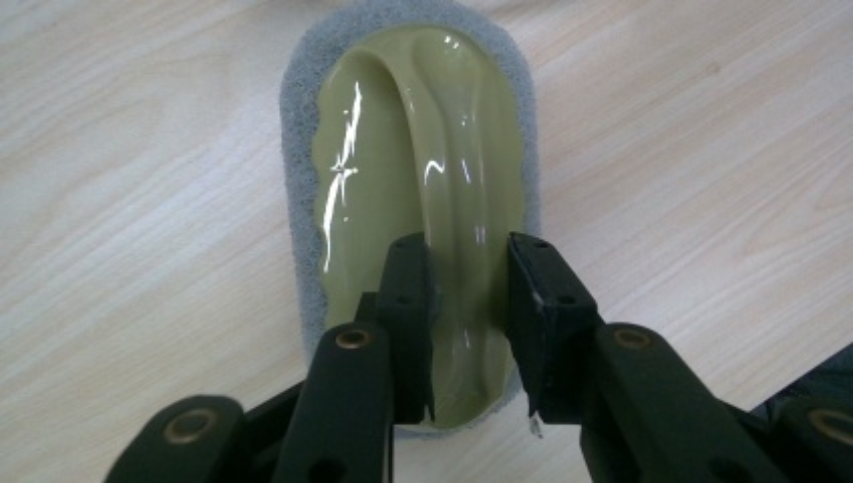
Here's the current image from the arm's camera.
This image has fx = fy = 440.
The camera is 174 mm above the tabletop.
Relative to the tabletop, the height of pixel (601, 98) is 0 mm.
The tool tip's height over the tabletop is 65 mm.
